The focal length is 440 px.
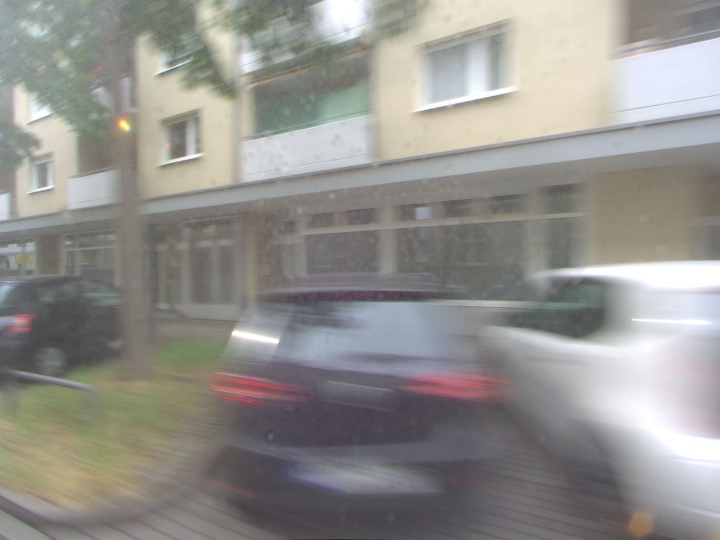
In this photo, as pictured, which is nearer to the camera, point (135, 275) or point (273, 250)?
point (135, 275)

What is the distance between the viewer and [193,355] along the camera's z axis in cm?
607

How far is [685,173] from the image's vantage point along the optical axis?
24.9 feet

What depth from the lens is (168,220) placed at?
1361 cm

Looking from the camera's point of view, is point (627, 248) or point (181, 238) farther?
point (181, 238)

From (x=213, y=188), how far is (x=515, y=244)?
329 inches

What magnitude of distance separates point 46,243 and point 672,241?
68.0ft

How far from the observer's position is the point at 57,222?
14.2 meters

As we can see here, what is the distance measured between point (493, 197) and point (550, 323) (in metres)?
5.47

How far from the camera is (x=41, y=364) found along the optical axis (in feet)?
19.3

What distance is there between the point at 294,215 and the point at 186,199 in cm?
296

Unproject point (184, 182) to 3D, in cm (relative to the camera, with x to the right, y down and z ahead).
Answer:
(-535, -258, 1323)

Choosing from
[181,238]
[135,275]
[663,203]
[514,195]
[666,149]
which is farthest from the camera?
[181,238]

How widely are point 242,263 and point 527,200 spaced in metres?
7.34

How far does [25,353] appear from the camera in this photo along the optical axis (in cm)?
566

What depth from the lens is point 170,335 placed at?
9.80 meters

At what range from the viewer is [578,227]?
27.3ft

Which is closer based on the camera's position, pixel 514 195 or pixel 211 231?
pixel 514 195

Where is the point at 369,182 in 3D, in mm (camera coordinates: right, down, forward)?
(173, -1641, 8663)

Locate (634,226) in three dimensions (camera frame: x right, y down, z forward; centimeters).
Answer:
(473, -73, 793)

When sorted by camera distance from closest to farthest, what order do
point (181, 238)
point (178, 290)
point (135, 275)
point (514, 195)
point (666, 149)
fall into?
point (135, 275) < point (666, 149) < point (514, 195) < point (181, 238) < point (178, 290)

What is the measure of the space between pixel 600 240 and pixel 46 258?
64.6 ft

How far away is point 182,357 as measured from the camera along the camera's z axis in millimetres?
5981
